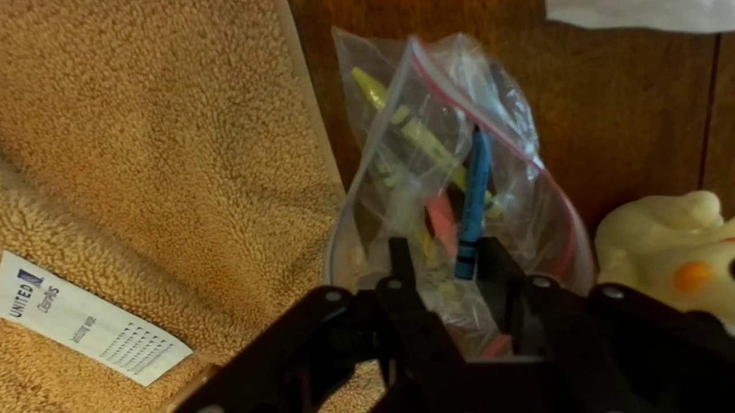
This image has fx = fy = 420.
Q: Estimate the distance that separates the rabbit located at column 654, row 246 and the bag located at column 528, row 215. I need it in centimetres. No need to be exact.
A: 5 centimeters
Q: Distance of pixel column 482, row 163 from the lens? I need it in centimetres. No need to be exact.
A: 17 centimeters
Q: What distance is there between pixel column 358, row 186 and pixel column 612, row 140? I need it in centimetres. No need to be exact.
A: 11 centimeters
Q: quick q: the bag located at column 528, row 215 under 30 centimeters from the cam? (Y/N)
A: Y
